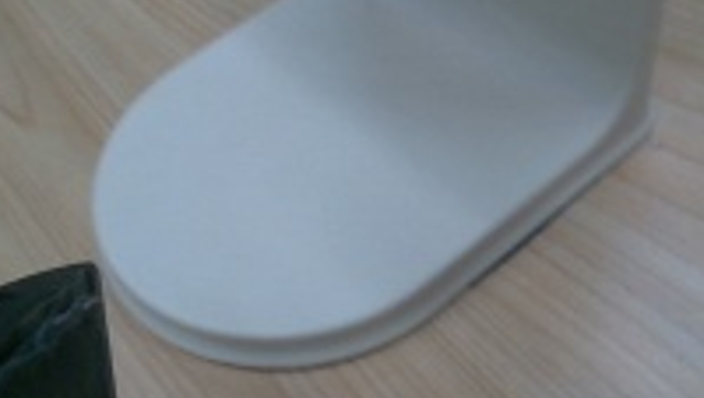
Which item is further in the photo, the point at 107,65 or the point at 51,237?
the point at 107,65

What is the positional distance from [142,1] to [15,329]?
0.197m

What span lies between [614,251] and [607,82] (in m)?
0.039

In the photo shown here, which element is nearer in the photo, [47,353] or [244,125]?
[47,353]

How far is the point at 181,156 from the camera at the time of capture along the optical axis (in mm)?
191

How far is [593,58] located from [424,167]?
0.045 metres

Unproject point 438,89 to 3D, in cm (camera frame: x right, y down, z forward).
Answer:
(2.2, -2.7, 19.0)

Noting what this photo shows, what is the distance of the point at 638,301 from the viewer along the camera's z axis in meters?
0.159

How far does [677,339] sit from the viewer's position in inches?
5.96

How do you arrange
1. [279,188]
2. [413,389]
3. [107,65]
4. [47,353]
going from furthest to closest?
[107,65] > [279,188] > [413,389] > [47,353]

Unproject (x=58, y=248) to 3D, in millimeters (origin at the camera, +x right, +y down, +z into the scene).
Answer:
(-72, 12, 195)

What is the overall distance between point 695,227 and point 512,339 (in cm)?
5.1

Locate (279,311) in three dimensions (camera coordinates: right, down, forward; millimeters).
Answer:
(-14, 23, 159)

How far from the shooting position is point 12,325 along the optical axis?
0.075m

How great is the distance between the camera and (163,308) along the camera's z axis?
0.165 meters

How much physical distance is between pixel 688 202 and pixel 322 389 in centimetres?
9.3

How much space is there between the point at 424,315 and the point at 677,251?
58 millimetres

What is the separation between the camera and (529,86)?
0.181 meters

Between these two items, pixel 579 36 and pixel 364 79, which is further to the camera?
pixel 364 79

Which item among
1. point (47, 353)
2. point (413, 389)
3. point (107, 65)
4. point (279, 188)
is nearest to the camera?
point (47, 353)

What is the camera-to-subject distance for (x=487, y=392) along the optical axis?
0.498 ft

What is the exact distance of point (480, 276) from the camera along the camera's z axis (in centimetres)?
16.8

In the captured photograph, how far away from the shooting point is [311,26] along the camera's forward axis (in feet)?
0.699
